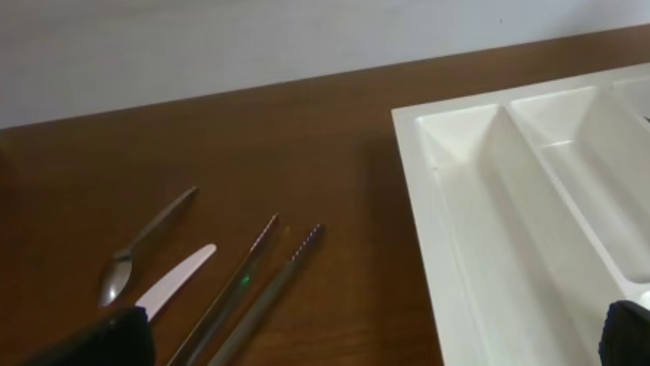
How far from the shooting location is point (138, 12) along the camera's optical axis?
1.954ft

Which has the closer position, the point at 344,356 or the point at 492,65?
the point at 344,356

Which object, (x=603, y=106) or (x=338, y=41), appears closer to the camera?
(x=603, y=106)

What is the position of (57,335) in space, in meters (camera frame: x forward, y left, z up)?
(0.358, 0.184, -0.106)

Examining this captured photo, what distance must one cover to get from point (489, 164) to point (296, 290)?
18.8 centimetres

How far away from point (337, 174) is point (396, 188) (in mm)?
60

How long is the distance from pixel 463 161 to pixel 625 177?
0.126 meters

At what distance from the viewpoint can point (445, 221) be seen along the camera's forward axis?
288mm

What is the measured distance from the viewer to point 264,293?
0.338 metres

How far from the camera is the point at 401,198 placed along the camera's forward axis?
388 mm

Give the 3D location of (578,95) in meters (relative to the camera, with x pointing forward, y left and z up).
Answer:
(0.367, -0.209, 0.072)

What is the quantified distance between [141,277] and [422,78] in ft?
1.196

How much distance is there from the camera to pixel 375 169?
1.409ft

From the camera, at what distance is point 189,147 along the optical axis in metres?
0.543

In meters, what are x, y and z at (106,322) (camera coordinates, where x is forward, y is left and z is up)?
(0.089, 0.038, -0.024)

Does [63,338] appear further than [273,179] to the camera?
No

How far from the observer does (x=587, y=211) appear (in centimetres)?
32.8

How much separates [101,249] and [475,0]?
0.477 meters

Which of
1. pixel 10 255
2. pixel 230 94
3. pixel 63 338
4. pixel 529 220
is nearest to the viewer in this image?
pixel 529 220

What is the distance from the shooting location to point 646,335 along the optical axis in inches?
2.98

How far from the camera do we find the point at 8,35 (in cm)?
62.8

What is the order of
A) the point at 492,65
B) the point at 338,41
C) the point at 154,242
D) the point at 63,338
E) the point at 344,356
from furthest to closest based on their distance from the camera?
1. the point at 338,41
2. the point at 492,65
3. the point at 154,242
4. the point at 63,338
5. the point at 344,356

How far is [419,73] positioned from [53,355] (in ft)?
1.766
